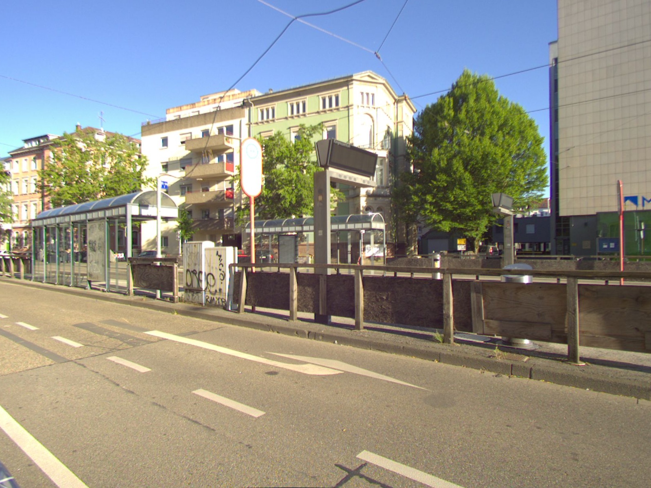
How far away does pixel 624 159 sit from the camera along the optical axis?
32874mm

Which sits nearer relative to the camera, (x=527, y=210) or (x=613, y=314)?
(x=613, y=314)

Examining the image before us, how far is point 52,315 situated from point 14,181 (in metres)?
64.0

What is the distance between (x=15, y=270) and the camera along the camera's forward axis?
1773 cm

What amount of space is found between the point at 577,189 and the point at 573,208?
1.51 metres

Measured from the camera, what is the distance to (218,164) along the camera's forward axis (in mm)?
39978

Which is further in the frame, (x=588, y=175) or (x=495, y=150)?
(x=588, y=175)

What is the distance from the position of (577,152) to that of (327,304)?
3543cm

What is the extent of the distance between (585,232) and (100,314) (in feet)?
121

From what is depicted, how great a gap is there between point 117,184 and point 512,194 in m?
38.3

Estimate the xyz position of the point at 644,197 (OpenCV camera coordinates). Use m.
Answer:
(21.22, -3.01, 28.88)

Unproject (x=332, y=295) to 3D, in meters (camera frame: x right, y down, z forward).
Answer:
(0.11, 0.85, 6.93)

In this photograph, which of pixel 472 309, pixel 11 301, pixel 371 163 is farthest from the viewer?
pixel 11 301

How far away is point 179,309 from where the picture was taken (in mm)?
8748

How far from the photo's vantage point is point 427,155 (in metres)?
34.5

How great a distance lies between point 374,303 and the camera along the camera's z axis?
643cm

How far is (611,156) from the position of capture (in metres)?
33.4

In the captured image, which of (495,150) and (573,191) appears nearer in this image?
(495,150)

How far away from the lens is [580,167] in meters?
34.6

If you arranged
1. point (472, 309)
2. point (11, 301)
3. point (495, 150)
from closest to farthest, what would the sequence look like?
point (472, 309)
point (11, 301)
point (495, 150)

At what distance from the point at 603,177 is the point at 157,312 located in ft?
118

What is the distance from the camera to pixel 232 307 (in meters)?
8.65

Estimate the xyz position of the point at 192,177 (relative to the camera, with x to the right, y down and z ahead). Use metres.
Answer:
(-13.81, -6.72, 41.17)
